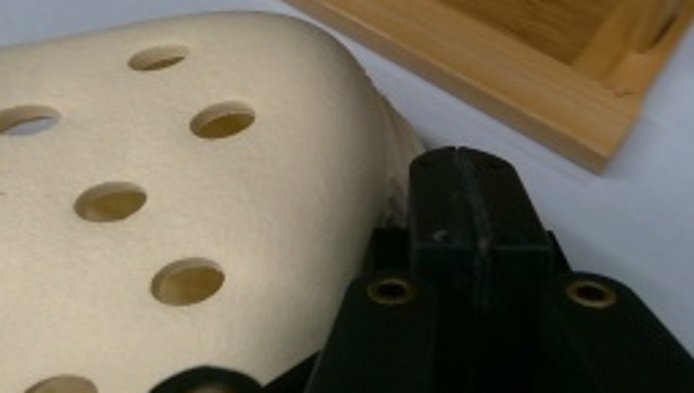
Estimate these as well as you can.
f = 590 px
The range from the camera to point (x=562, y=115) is 14.6 cm.
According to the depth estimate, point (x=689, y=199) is 14.2 cm from the camera.
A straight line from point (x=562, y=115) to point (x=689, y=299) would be 5.3 cm long.
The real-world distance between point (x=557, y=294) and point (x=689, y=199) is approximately 9.6 cm.
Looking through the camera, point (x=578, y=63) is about 15.2 cm away.
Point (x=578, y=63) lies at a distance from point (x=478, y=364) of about 10.5 cm.
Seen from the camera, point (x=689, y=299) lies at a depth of 13.2 cm.
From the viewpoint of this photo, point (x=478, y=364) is 7.6 cm away.
